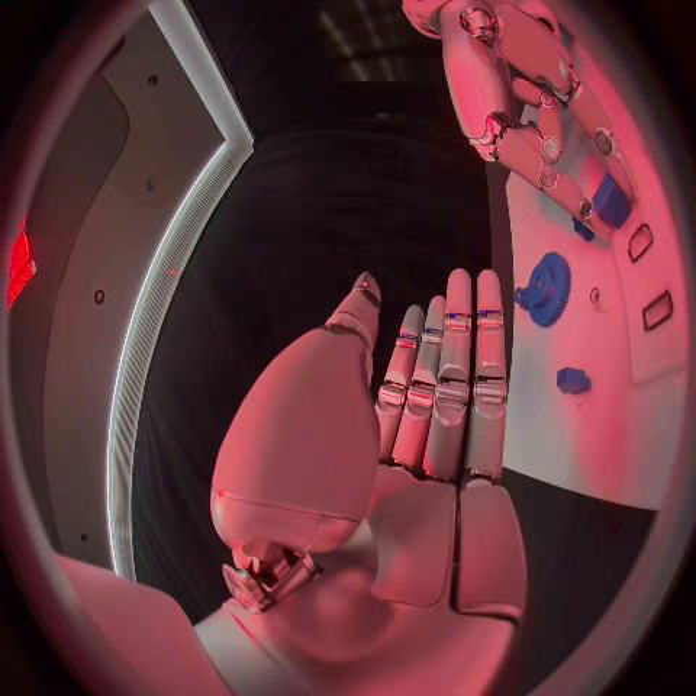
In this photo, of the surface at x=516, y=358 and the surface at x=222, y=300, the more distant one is the surface at x=222, y=300.
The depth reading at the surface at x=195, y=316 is 784 millimetres.
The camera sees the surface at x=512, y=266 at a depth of 219 millimetres.
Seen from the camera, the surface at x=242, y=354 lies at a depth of 660 millimetres.
